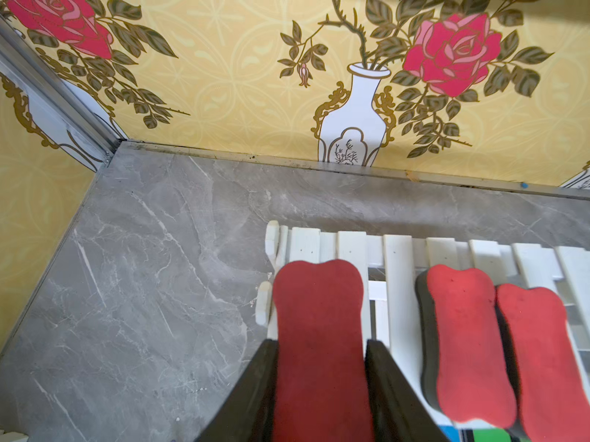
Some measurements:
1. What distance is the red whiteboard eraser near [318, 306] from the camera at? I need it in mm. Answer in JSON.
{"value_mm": 94}
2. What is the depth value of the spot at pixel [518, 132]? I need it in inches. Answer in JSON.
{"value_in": 16.1}
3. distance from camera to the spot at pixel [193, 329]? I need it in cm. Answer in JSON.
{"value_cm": 41.9}
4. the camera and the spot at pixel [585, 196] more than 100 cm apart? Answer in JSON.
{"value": false}
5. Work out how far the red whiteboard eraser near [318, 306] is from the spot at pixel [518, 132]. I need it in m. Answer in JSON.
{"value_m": 0.539}
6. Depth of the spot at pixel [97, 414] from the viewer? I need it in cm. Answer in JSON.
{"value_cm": 38.2}
